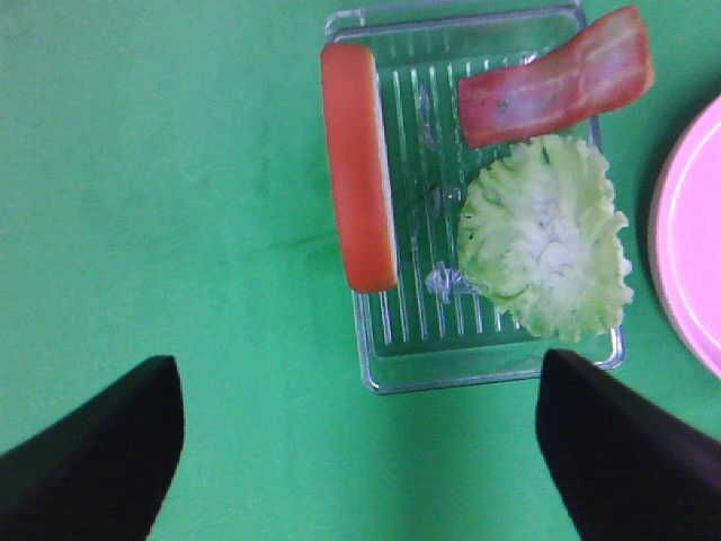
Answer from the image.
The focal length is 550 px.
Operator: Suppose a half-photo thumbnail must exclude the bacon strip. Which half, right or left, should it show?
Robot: Left
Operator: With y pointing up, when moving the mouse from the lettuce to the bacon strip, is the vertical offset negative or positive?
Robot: Positive
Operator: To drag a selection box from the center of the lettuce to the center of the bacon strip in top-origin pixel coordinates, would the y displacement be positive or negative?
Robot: Negative
